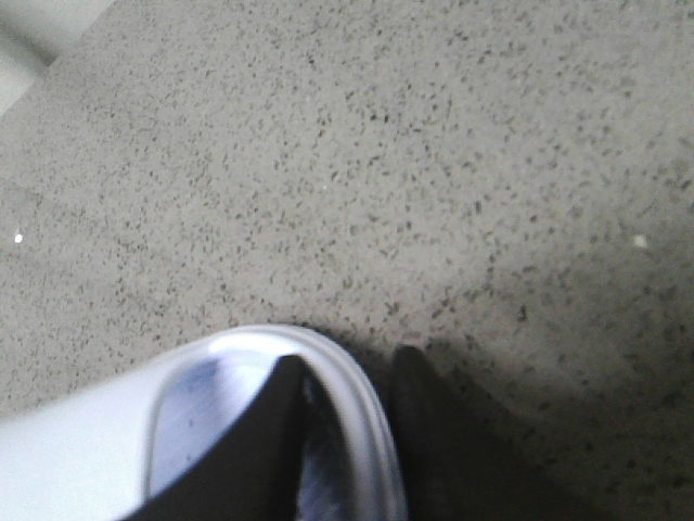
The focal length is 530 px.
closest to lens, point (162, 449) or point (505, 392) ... Point (505, 392)
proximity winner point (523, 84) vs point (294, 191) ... Point (523, 84)
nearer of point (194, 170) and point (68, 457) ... Point (68, 457)
